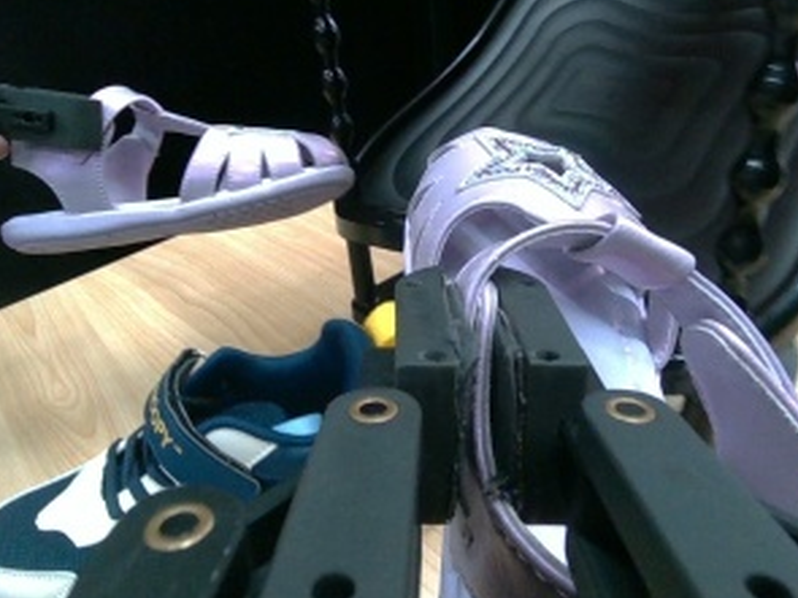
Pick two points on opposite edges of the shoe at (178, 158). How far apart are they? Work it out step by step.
Real size ≈ 13.9 cm
Edge pixels: (38, 176), (325, 140)
Size in pixels = √((325 − 38)² + (176 − 140)²) = 289 px
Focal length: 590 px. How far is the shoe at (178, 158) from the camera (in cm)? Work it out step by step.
Depth = focal length × real size ÷ size in pixels = 590 × 13.9 ÷ 289 = 28.4 cm
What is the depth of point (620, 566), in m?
0.06
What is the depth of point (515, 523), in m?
0.08
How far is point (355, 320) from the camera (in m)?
0.44
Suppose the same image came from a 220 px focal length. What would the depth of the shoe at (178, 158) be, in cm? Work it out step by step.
Depth = focal length × real size ÷ size in pixels = 220 × 13.9 ÷ 289 = 10.6 cm
